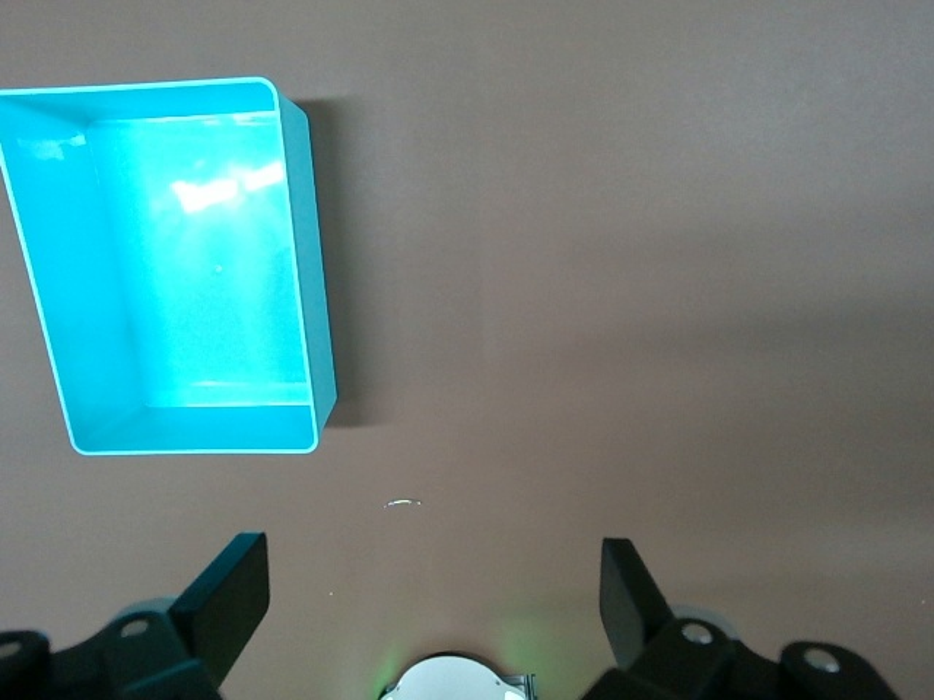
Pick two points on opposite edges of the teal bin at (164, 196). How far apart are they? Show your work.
True size ~ 24.9 cm
Opposite edges: (32, 283), (319, 254)
Size in pixels = sqrt((319 - 32)**2 + (283 - 254)**2) = 288 px
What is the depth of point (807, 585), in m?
0.654
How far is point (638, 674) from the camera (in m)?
0.094
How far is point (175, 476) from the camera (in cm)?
65.1
